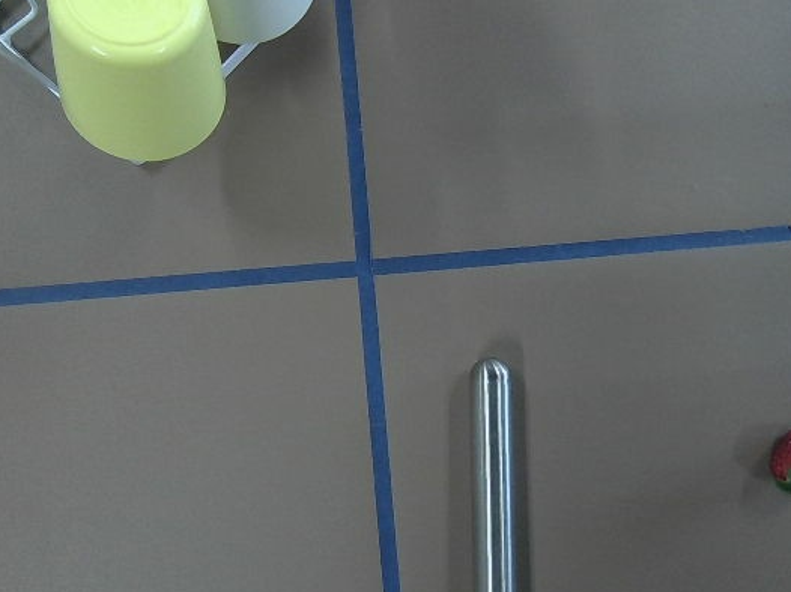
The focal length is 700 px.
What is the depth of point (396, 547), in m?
0.408
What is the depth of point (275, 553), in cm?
40.5
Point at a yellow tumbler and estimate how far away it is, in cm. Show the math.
Location: (134, 39)
Edge pixels: (55, 60), (212, 31)
Size in the image = sqrt((212 - 55)**2 + (60 - 31)**2) = 160 px
Physical size ~ 6.2 cm
Depth = focal length * physical size / size in the image = 700 * 6.2 / 160 = 27.1 cm
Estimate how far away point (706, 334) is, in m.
0.425
